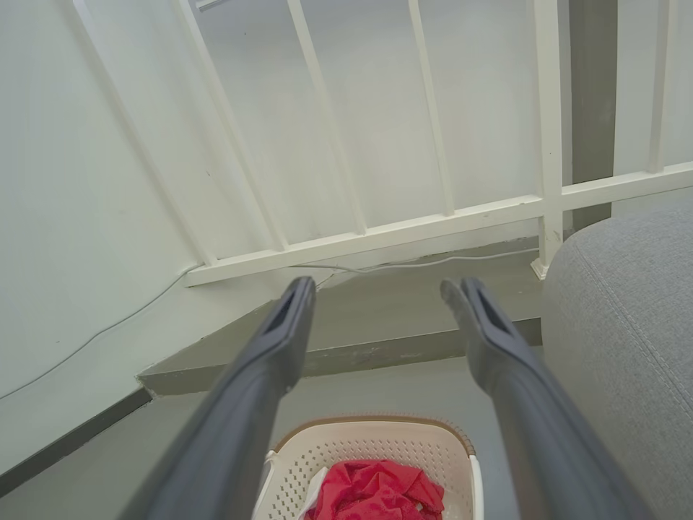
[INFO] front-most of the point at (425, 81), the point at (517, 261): the point at (425, 81)
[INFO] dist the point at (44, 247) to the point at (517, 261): 103.2 centimeters
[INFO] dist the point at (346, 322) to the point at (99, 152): 63.9 centimeters
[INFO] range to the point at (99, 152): 75.7 centimeters
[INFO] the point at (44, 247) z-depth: 74.2 centimeters
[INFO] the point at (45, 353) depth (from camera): 78.4 centimeters
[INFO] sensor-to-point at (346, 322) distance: 83.2 centimeters
